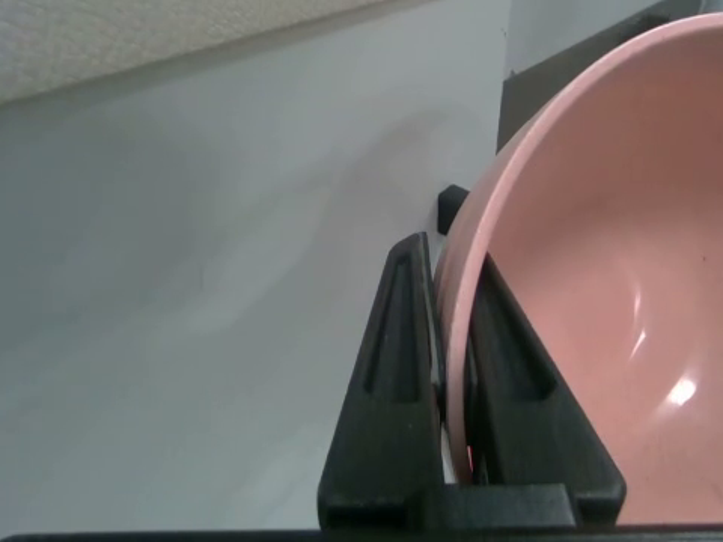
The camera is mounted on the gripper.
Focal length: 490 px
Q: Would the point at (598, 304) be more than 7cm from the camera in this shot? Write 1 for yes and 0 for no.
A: 1
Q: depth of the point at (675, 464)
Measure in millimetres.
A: 143mm
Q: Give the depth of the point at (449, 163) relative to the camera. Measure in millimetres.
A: 192mm
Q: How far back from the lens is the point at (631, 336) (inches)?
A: 6.0in
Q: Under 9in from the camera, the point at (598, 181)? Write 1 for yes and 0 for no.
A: 1
